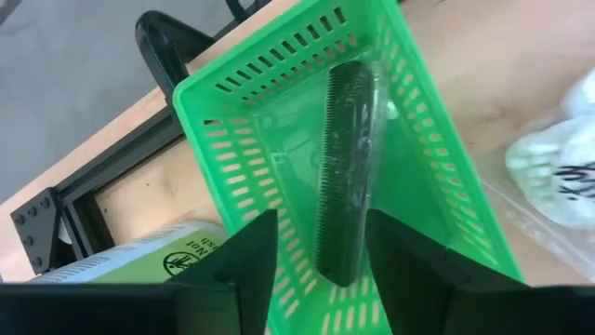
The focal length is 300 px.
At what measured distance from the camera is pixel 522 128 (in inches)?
5.95

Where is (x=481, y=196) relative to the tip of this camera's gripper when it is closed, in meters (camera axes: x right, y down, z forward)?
(0.057, -0.009, 0.001)

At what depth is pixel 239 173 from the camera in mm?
171

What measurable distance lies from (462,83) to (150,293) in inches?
6.80

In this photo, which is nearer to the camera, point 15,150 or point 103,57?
point 103,57

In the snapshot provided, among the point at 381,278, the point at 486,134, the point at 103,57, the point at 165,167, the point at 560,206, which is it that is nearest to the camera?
the point at 381,278

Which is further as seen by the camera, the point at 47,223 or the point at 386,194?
the point at 47,223

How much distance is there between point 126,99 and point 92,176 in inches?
49.68

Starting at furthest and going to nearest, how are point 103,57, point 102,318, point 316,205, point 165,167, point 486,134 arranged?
1. point 103,57
2. point 165,167
3. point 316,205
4. point 486,134
5. point 102,318

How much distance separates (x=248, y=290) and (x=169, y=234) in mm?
154

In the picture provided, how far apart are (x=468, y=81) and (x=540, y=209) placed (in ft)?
0.237

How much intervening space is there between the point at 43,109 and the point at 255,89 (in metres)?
1.884

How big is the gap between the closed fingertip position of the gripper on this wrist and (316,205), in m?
0.081

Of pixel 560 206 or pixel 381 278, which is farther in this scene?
pixel 560 206

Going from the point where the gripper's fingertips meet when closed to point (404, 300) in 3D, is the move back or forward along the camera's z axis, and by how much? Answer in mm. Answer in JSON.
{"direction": "back", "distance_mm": 34}

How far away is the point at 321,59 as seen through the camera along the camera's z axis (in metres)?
0.166

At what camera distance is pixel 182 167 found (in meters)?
0.228

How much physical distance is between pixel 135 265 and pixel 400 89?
0.160 meters

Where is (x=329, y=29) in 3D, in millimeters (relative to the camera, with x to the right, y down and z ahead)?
(15, -68, 144)

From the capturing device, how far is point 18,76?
156.4 cm

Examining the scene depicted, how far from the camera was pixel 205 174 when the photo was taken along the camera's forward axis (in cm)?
15.2

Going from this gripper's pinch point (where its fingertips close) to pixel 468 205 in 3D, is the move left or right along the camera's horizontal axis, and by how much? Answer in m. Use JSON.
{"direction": "right", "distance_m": 0.058}

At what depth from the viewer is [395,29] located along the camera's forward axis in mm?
112

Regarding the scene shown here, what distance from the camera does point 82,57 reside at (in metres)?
1.385

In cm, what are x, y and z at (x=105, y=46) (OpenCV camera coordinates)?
(-86.3, -55.3, 132.6)

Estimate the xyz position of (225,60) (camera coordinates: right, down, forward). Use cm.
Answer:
(-3.5, -5.2, 14.3)

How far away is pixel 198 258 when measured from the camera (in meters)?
0.178
